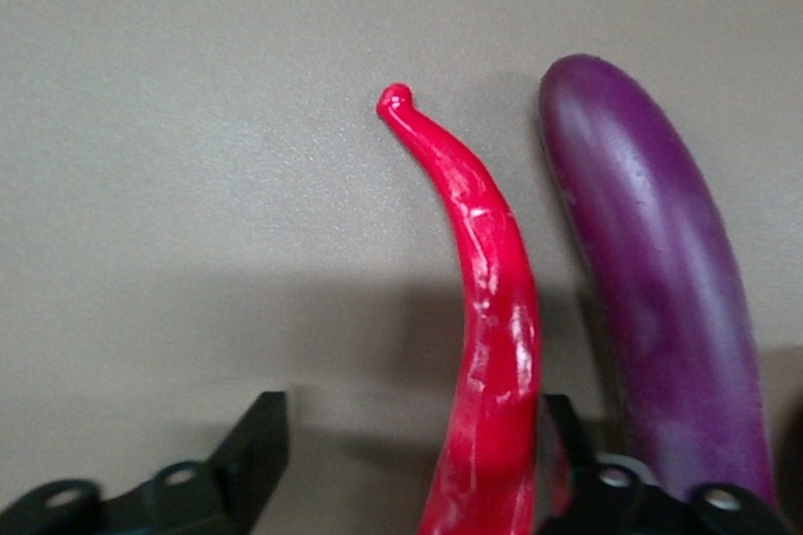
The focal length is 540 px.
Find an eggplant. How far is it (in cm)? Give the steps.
Pixel: (646, 224)
Edge pixels: (601, 298), (736, 261)
Span in pixels = sqrt((736 - 601)^2 + (298 - 261)^2) = 140 px
Real span ≈ 3.7 cm
Distance from the camera = focal length * real span / span in pixels = 540 * 3.7 / 140 = 14.3 cm
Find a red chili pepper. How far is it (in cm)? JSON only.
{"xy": [482, 482], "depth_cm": 14.7}
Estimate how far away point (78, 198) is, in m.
0.165
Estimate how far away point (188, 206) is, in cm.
16.7
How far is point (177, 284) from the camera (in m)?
0.166
